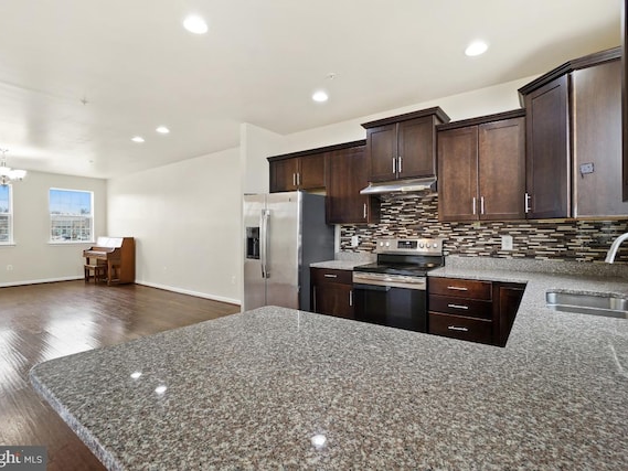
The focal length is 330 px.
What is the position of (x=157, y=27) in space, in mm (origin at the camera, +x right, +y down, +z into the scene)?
(-1063, -1420, 2283)

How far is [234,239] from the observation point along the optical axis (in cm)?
546

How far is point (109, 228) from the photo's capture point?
8.57 meters

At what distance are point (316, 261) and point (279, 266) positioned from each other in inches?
16.0

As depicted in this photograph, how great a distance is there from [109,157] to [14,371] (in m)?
4.27

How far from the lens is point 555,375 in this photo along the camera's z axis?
30.4 inches

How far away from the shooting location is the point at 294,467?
478mm

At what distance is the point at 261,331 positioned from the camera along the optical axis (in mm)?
1163

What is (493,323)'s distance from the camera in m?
2.46

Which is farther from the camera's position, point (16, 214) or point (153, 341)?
point (16, 214)

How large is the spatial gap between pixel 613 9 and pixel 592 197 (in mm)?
1168

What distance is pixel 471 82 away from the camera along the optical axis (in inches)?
118

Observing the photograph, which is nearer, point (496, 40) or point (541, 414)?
point (541, 414)

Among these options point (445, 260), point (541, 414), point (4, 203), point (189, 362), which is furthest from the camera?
point (4, 203)

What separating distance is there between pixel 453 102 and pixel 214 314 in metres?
4.11

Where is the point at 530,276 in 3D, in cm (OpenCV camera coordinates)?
(171, 32, 257)

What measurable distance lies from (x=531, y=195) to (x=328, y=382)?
2484 mm

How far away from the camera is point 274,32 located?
7.63 ft

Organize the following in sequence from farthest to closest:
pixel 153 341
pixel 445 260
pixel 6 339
pixel 6 339
pixel 445 260
pixel 153 341

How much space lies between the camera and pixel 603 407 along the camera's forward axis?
0.62 metres

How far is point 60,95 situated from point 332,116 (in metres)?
2.84

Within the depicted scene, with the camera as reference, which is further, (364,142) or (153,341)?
(364,142)

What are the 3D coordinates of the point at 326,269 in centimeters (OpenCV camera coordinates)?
(13, 36, 344)
